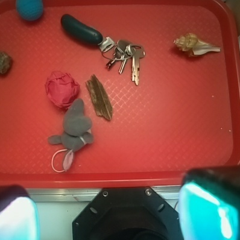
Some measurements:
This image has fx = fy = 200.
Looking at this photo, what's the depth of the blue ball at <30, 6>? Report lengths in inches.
11.2
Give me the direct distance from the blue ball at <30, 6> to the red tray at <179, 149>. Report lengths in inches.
12.2
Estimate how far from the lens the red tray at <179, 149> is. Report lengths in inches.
11.7
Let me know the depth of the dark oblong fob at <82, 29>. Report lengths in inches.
11.6
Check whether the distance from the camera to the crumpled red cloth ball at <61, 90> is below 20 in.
Yes
